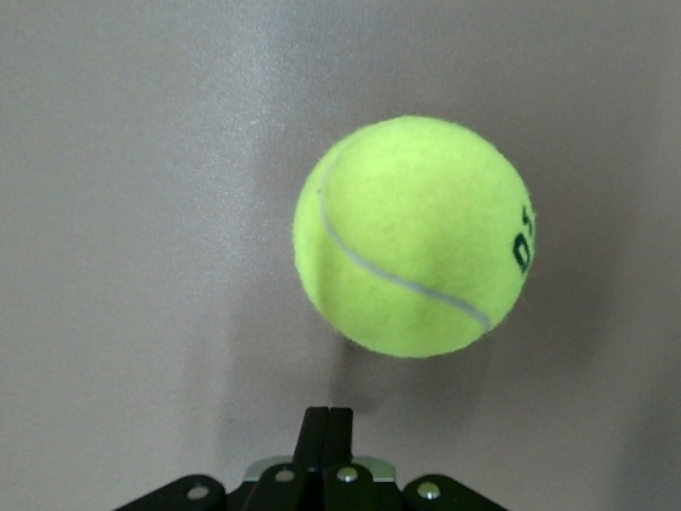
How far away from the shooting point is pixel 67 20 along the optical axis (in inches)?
5.87

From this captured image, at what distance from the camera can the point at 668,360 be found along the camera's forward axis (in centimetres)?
16.7

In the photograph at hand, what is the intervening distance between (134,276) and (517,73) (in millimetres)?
139

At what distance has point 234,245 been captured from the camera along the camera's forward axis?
0.16 metres

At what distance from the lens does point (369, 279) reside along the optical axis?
12.1 cm

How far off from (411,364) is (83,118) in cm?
13.2

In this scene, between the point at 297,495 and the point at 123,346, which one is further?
the point at 123,346

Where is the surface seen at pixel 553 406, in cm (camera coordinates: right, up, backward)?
(7.5, -5.3, -17.1)

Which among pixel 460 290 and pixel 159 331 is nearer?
pixel 460 290

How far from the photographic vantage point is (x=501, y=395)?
0.558 feet

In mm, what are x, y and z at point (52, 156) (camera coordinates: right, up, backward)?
(-91, 31, -157)

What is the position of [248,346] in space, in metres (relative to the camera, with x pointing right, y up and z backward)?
(-0.031, -0.031, -0.168)

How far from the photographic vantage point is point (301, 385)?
0.558ft

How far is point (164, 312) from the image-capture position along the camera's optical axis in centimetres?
16.6

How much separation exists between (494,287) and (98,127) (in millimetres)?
128

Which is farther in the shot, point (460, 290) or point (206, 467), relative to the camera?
point (206, 467)

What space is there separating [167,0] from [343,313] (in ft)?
0.35

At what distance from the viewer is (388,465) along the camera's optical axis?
143 millimetres

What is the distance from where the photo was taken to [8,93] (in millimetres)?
154

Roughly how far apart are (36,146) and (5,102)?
1.6cm
